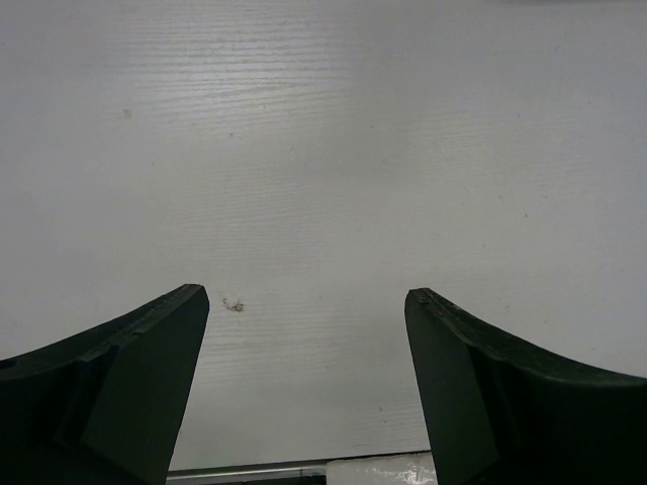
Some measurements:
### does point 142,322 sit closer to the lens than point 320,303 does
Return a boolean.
True

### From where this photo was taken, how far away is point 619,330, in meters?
0.321 m

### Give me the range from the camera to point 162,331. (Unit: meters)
0.107 m

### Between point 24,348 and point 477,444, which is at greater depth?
Point 24,348

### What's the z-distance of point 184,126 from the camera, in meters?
0.284 m

